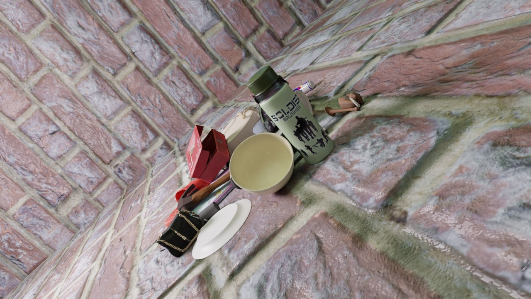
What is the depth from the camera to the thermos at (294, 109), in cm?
83.1
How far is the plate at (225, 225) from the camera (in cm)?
91.9
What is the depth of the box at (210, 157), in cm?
124.9
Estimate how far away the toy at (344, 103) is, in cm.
94.5
